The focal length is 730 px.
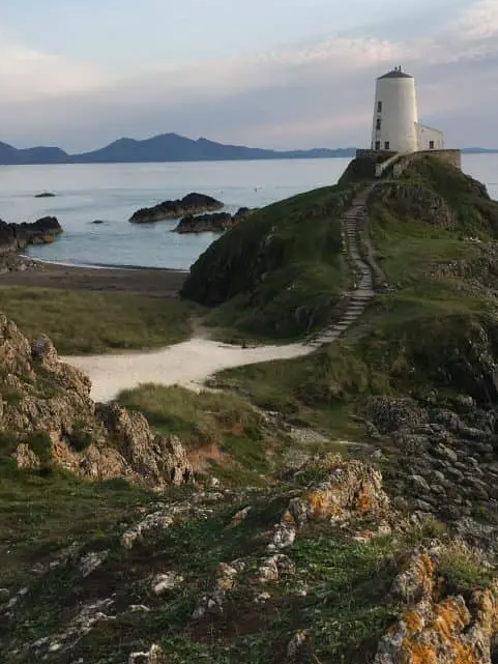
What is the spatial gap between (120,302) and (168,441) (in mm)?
37778

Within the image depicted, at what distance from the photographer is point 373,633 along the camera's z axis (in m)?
8.67

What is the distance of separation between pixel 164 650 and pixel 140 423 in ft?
62.3

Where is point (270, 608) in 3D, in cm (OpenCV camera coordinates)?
(31, 390, 1029)

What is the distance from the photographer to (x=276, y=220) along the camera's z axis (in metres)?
71.9

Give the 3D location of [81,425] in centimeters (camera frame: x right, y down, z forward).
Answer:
(-590, 329, 2594)

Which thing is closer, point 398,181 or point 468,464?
point 468,464

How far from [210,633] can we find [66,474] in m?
14.3

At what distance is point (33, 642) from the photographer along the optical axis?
1141cm

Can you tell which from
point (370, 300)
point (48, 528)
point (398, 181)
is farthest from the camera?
point (398, 181)

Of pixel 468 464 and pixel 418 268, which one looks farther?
pixel 418 268

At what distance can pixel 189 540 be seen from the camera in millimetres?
14055

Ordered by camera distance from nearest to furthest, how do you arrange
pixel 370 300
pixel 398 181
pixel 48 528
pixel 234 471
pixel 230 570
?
pixel 230 570
pixel 48 528
pixel 234 471
pixel 370 300
pixel 398 181

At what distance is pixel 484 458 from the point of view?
3372cm

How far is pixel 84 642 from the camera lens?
10.7 metres

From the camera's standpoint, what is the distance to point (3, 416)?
23.9 meters

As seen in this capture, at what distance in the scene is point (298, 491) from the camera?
48.7 ft

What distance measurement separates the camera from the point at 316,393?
39.5 m

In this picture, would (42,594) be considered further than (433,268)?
No

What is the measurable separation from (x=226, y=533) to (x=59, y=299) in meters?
50.0

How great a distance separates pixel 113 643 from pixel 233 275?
58277mm

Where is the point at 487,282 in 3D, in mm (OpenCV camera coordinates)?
(18609, -3885, 56333)

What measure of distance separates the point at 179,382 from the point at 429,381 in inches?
571
